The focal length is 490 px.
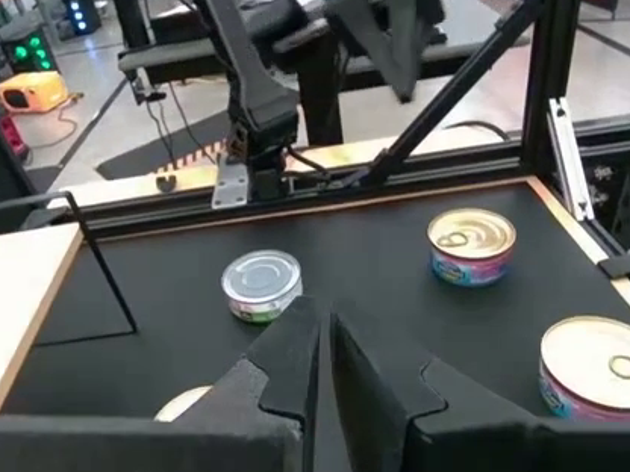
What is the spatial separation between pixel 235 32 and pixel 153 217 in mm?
293

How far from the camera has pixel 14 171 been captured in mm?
1859

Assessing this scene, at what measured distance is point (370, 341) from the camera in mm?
82

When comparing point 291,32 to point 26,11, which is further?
point 26,11

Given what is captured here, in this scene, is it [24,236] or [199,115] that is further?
[199,115]

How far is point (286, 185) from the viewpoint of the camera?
0.718m

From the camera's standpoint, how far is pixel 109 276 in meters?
0.496

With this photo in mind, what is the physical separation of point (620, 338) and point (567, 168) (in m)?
0.291

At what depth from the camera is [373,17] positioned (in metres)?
0.329

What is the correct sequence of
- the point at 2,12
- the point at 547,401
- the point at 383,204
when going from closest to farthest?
the point at 547,401 → the point at 383,204 → the point at 2,12

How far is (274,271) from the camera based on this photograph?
548 mm

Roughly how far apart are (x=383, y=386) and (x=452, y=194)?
26.06 inches

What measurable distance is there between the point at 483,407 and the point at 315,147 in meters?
0.838

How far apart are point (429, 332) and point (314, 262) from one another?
17.3 cm

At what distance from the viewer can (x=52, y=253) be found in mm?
420

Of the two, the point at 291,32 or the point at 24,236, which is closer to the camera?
the point at 291,32

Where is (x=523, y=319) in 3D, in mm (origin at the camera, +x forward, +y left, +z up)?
(498, -203, -83)

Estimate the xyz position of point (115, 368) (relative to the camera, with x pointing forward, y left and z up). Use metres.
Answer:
(0.505, 0.213, -0.142)

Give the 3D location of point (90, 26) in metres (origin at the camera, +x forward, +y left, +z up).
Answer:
(4.984, 2.376, 2.214)

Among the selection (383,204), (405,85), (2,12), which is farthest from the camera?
(2,12)

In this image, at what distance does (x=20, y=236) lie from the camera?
451 mm

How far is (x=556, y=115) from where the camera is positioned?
65.3 centimetres

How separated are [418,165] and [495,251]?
26.2 centimetres
